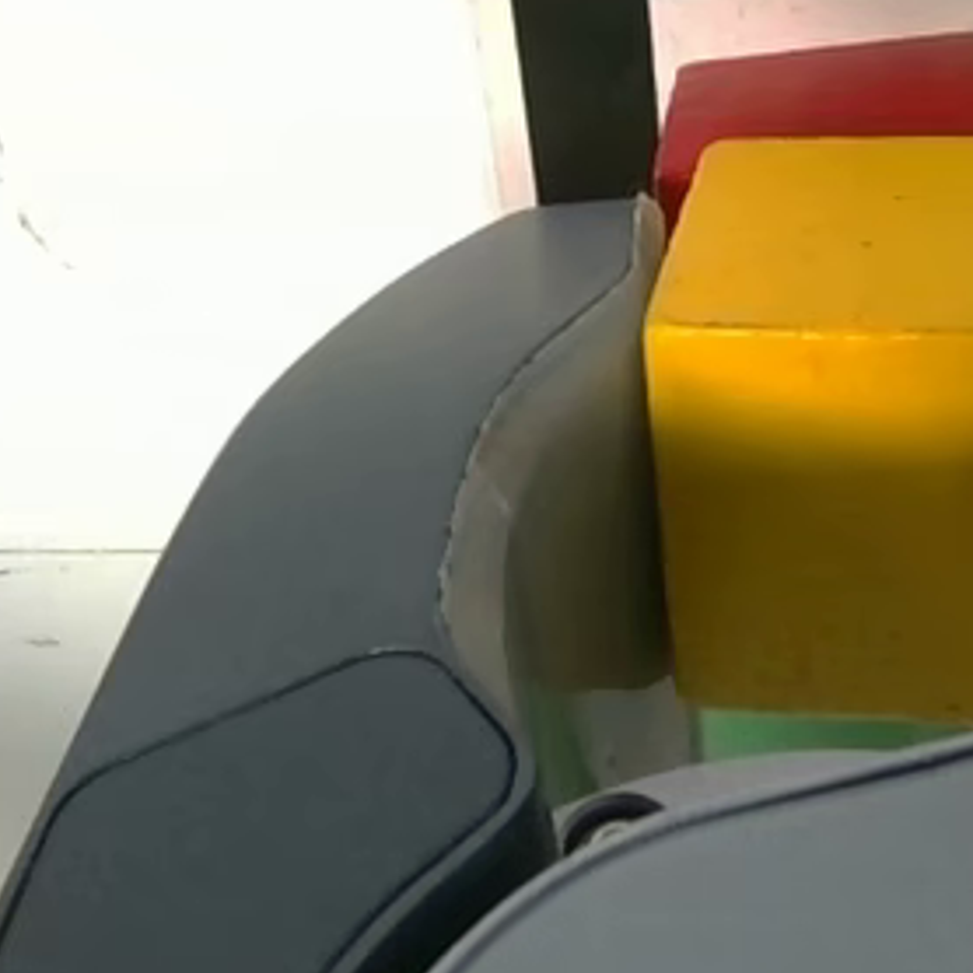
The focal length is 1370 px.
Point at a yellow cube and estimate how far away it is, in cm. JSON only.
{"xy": [904, 337], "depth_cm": 10.0}
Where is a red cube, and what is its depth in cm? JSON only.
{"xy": [922, 85], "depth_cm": 16.4}
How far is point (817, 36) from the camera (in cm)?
17.9
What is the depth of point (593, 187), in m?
0.19
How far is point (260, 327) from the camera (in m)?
0.21
